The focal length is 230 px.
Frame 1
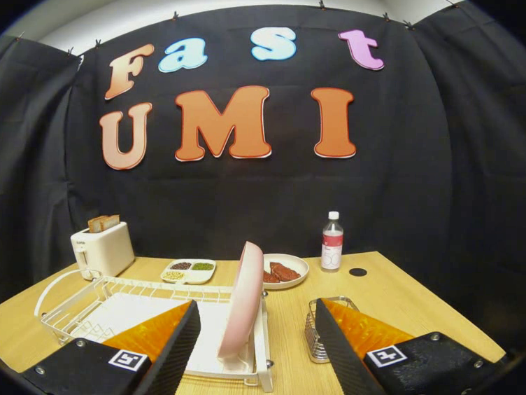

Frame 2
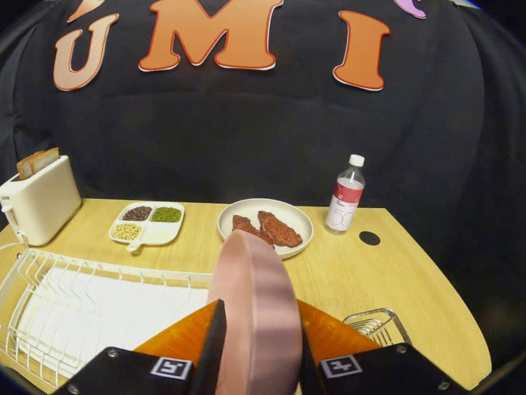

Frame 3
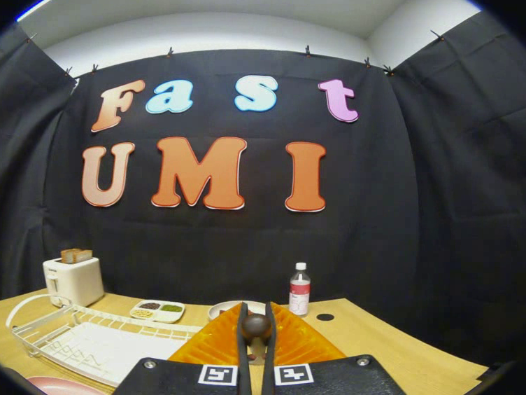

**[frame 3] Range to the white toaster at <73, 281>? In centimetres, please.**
42.4cm

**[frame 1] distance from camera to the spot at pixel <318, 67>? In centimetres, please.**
72.4cm

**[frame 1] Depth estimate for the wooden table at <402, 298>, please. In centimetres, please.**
39.7cm

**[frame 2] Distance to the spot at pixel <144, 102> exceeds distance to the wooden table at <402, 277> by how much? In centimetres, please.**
14.1cm

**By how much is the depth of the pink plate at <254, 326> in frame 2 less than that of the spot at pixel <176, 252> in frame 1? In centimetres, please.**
73.5cm

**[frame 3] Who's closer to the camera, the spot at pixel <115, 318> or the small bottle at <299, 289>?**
the spot at pixel <115, 318>

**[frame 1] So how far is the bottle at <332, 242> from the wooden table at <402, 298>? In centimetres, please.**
25.8cm

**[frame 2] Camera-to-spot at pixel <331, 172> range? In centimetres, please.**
61.3cm

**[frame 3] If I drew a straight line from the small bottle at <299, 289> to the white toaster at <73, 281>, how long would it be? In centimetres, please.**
63.6cm

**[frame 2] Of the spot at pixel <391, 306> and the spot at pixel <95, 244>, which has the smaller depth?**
the spot at pixel <391, 306>

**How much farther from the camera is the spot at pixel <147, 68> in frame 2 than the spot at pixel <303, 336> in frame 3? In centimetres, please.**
35.0cm

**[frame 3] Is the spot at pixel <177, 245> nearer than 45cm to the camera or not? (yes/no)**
no

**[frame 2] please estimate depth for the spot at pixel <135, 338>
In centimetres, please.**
19.6cm

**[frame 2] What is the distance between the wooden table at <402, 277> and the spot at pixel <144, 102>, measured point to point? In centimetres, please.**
74.1cm

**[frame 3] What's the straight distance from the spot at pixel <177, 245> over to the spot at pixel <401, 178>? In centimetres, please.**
92.9cm

